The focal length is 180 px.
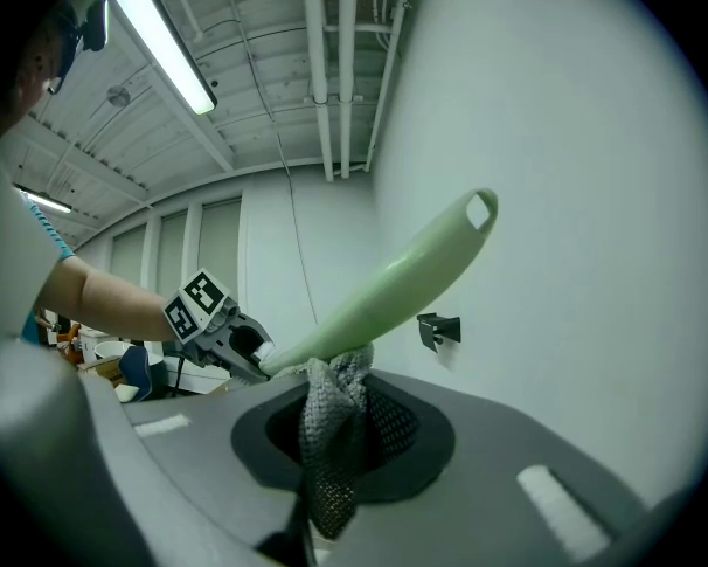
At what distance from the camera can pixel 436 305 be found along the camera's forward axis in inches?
30.18

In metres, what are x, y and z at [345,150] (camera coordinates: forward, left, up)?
(1.372, 0.081, 1.220)

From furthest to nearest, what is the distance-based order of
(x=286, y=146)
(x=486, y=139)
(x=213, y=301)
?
(x=286, y=146), (x=486, y=139), (x=213, y=301)

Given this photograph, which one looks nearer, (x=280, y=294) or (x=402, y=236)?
(x=402, y=236)

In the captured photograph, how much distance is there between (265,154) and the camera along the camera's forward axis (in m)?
1.613

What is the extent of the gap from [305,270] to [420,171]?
1369 millimetres

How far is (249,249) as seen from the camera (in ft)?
5.710

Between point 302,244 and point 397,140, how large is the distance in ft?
4.244

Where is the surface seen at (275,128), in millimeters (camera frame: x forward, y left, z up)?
(1309, 788, 1546)

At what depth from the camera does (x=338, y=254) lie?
1784 mm

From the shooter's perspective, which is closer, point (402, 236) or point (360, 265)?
point (402, 236)

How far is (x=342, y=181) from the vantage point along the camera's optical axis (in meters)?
1.848

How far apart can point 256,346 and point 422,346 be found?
0.900 metres

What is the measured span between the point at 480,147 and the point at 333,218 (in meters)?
1.591

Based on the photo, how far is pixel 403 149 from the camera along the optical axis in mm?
893

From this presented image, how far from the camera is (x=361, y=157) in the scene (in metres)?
1.651

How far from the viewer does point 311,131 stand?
1.439 meters

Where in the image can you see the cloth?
(334, 431)
